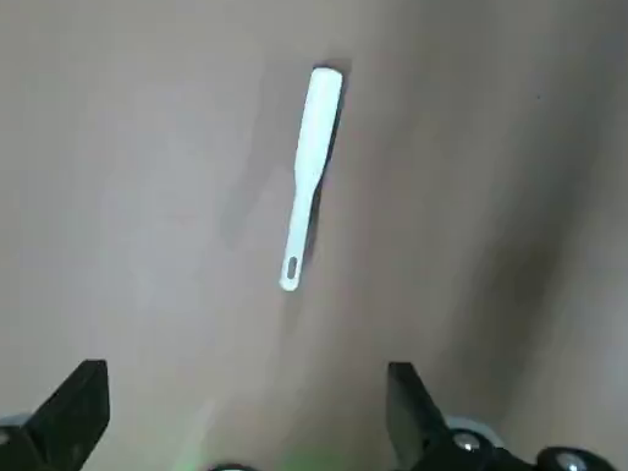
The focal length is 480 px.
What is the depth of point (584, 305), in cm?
67.6
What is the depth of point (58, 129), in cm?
63.8
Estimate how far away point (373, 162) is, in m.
0.640
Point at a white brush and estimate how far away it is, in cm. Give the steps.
Pixel: (320, 108)
Endpoints: (289, 290), (328, 69)
Span in pixels = sqrt((328 - 289)**2 + (290 - 69)**2) = 224 px
Physical span ~ 27.4 cm
Depth = focal length * physical span / span in pixels = 480 * 27.4 / 224 = 58.7 cm
